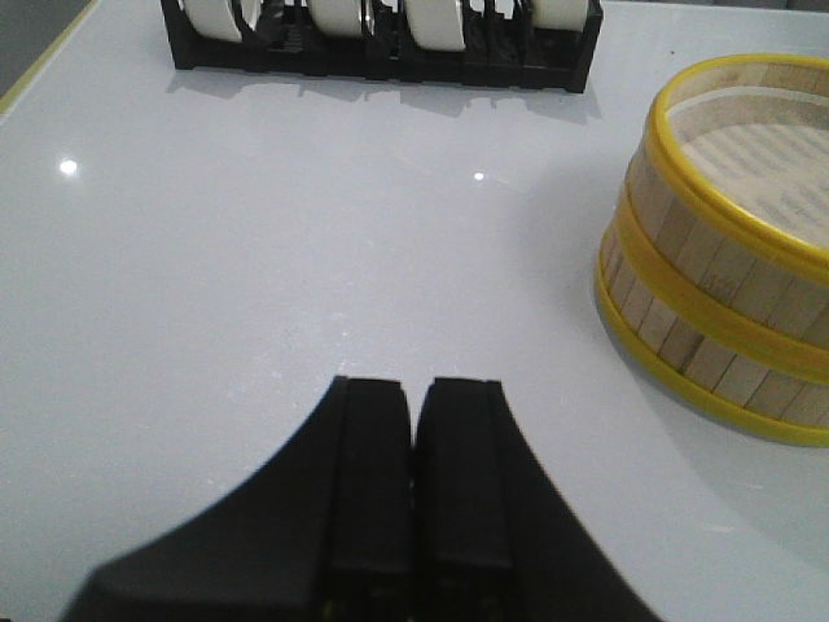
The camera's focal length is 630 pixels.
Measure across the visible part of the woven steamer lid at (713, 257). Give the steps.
Actual span ≈ 20.5 cm
Opposite edges: (713, 60), (713, 412)
Span in the image = 412 - 60 = 352 px
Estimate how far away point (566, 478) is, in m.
0.347
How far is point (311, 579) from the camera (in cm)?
6.7
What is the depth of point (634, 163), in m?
0.402
